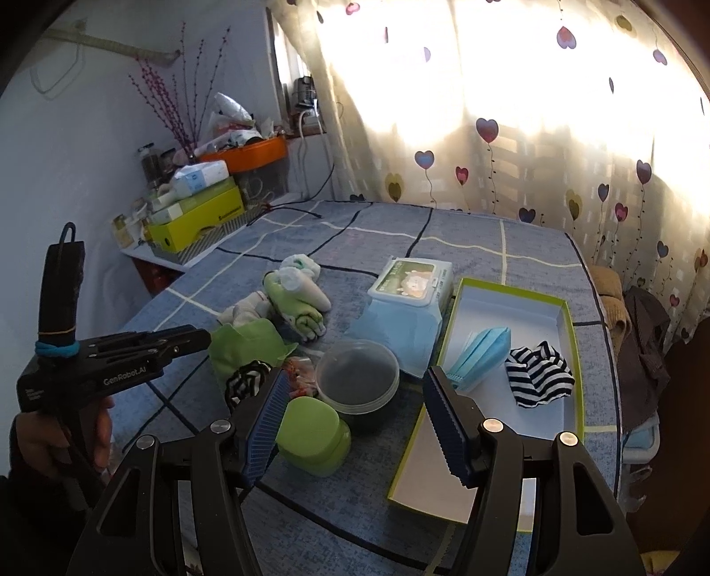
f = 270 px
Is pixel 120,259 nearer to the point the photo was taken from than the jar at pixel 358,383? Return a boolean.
False
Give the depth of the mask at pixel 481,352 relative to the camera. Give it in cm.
23.4 cm.
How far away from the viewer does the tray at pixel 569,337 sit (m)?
0.243 m.
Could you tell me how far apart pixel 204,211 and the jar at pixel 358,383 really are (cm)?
67.5 cm.
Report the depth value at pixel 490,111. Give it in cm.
47.4 cm.
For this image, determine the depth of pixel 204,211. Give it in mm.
644 mm.
